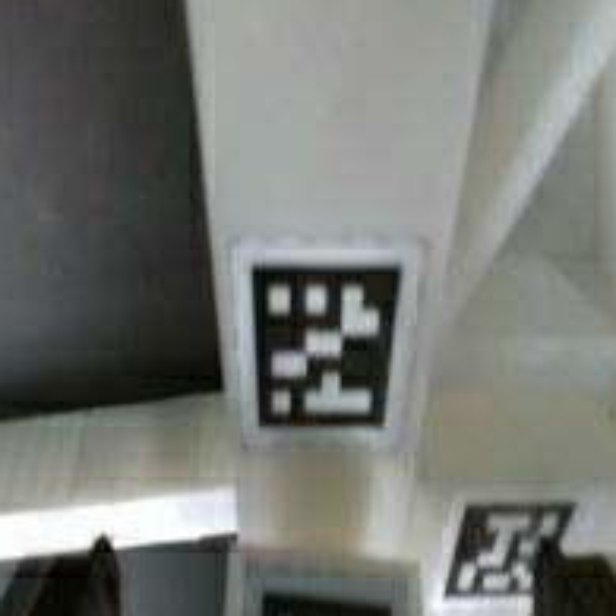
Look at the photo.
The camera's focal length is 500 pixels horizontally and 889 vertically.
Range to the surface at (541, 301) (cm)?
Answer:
About 9.1 cm.
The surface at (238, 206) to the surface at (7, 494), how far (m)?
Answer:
0.213 m or so.
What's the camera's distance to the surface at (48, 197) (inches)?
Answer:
The surface at (48, 197) sits about 7.4 in away.
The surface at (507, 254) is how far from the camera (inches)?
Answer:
Depth: 3.7 in.
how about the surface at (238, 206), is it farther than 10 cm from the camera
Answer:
no
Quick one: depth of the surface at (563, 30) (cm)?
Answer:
Approximately 6.7 cm.
